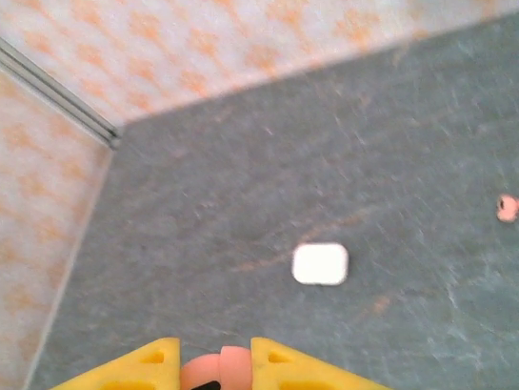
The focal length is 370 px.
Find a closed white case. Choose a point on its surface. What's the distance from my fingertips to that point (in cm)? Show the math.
Where the fingertips would meet: pixel (219, 357), depth ≈ 9.3 cm
Closed white case: pixel (321, 264), depth ≈ 39.8 cm
Ahead = object depth - fingertip depth = 39.8 - 9.3 = 30.5 cm
Right of the fingertips ≈ 11.0 cm
Down from the fingertips ≈ 1.5 cm
Distance = sqrt(ahead^2 + right^2 + down^2) = sqrt(30.5^2 + 11.0^2 + 1.5^2) = 32.5 cm
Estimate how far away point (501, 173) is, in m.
0.352
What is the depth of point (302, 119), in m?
0.524
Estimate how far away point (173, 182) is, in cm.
62.6
